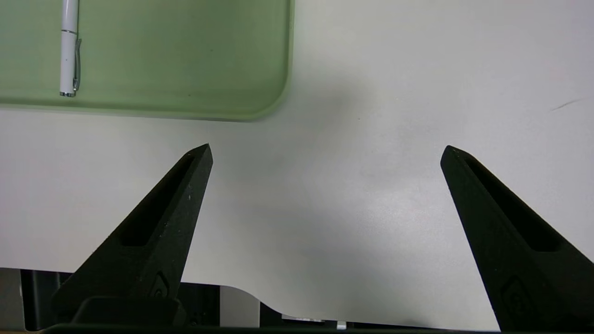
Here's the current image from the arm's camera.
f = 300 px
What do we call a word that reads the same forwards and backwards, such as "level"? It is called a palindrome.
Report the depth value at pixel column 151, row 159. (Unit: mm) No need to be exact. Don't use digits. two hundred forty-five millimetres
Give the 3D distance separating the pen at column 68, row 47 and pixel column 150, row 265. (Unit: mm) No need to be exact. Don't use digits. two hundred thirty-four millimetres
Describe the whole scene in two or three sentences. The view looks down on a mostly bare white tabletop, with a green tray in the upper left holding a white pen. Two dark gripper fingers point inward from the lower left and lower right. Beyond the table's edge at the bottom, some dark shapes are visible.
Compared to pixel column 150, row 265, how much farther from the lens is pixel column 179, row 193? (Unit: mm) No need to be exact. Don't use digits. twenty-two millimetres
Does the pen at column 68, row 47 sit beyond the 100 millimetres mark from the camera? yes
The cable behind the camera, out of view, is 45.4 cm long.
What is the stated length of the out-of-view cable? 45.4 cm
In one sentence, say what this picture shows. A white pen lies in a green tray on a white table, with two black gripper fingers reaching in from the lower corners.
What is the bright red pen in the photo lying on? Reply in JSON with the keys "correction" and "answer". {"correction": "The pen is white with a silver clip, not bright red.", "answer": "a green tray"}
